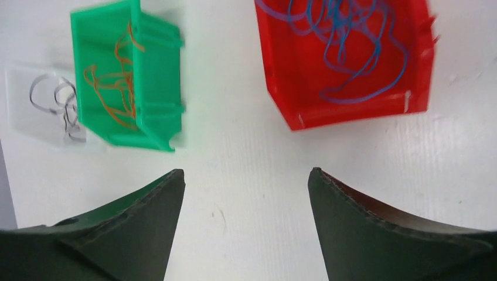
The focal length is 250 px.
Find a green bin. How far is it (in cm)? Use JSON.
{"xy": [99, 23], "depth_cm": 32.0}
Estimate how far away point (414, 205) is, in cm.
24.6
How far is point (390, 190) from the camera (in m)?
0.254
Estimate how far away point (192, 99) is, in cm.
34.9
